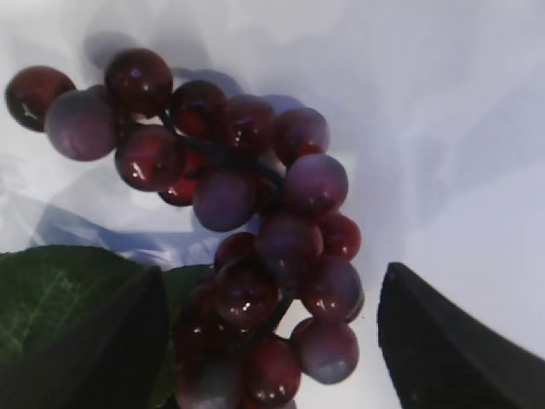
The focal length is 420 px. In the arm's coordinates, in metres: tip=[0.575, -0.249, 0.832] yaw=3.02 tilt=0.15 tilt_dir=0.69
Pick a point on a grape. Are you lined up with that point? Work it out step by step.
Grape: pixel (256, 256)
Where the gripper would land: (270, 276)
Offset right in the image ≈ -0.003 m
Offset up in the image ≈ 0.008 m
Image right, in the arm's axes = (cos(yaw), sin(yaw)) = (cos(3.02), sin(3.02)) = (-0.993, 0.121)
Image up, in the arm's axes = (-sin(yaw), cos(yaw)) = (-0.121, -0.993)
Move = offset right × image right + offset up × image up = -0.003 × (-0.993, 0.121) + 0.008 × (-0.121, -0.993) = (0.002, -0.008) m
New position = tip + move = (0.575, -0.249) + (0.002, -0.008) = (0.577, -0.257) m
Length of the move = √(0.002² + (-0.008)²) = 0.008 m
Lined up (within 0.02 m)? 0.008 < 0.02, so yes
